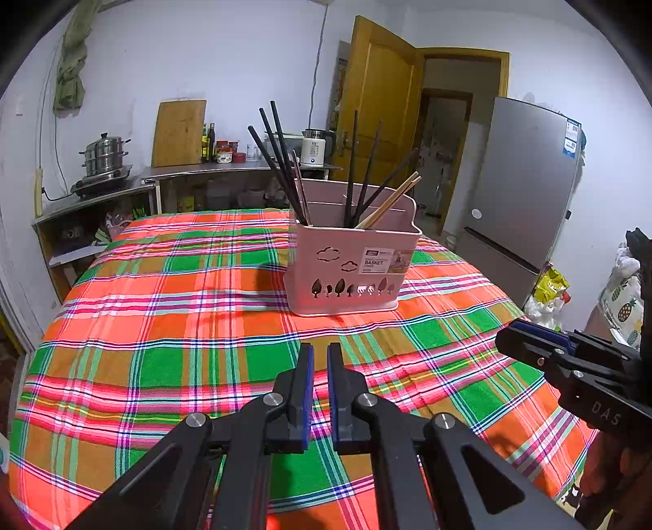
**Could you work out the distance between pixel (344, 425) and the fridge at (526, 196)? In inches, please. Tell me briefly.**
Just about 50.7 inches.

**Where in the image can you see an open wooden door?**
(379, 102)

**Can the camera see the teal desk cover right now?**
no

